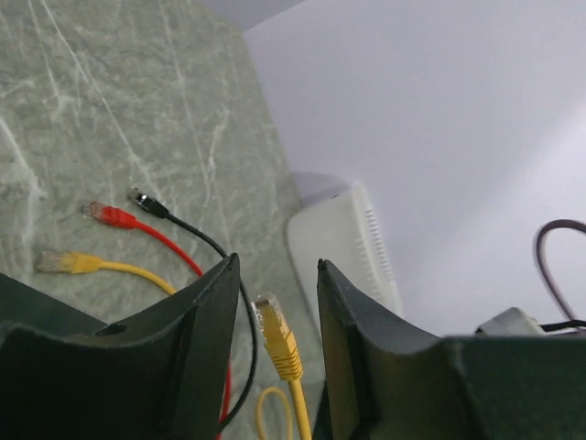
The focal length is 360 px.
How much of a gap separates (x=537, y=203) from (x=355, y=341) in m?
0.872

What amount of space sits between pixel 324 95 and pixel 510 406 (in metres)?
0.846

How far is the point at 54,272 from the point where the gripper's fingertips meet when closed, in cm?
17.8

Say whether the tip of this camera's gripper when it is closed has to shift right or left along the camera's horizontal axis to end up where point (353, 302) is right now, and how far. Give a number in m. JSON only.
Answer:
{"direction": "right", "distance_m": 0.023}

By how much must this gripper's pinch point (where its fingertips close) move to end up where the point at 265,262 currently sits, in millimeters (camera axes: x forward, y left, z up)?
(413, 36, -45)

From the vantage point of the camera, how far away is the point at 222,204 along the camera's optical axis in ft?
1.603

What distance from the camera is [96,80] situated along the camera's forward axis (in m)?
0.327

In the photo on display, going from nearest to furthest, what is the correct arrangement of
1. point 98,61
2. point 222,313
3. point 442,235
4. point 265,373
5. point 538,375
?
point 538,375, point 222,313, point 98,61, point 265,373, point 442,235

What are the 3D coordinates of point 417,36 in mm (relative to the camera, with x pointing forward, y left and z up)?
(743, -262, 389)

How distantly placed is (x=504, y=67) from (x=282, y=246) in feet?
1.893

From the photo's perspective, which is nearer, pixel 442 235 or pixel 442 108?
pixel 442 108

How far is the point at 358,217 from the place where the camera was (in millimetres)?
602

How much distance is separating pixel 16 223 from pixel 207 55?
450mm

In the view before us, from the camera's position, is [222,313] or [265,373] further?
[265,373]

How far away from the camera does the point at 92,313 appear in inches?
10.15

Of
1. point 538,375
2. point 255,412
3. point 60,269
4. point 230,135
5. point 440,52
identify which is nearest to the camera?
point 538,375

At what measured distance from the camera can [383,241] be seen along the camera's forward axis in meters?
0.870

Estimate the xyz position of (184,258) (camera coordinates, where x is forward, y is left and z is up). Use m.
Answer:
(0.364, 0.109, -0.036)

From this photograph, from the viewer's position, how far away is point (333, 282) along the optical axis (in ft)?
0.370

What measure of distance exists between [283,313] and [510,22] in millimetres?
709

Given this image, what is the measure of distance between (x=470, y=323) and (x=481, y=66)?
58.6 cm

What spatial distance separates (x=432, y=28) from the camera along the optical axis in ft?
2.405

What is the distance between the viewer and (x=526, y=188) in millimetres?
765

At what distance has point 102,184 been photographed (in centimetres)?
29.9

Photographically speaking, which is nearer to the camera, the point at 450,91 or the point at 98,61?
the point at 98,61

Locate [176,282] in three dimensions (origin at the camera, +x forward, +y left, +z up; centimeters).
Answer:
(35.3, 11.4, -6.0)

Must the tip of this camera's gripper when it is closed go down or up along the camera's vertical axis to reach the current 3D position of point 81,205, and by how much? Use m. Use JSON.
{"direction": "up", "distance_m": 0.030}
